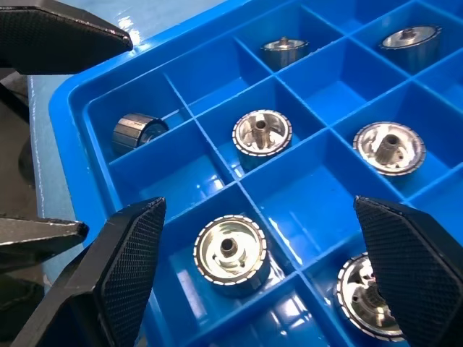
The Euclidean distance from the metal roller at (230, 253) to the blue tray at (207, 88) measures 136 mm.
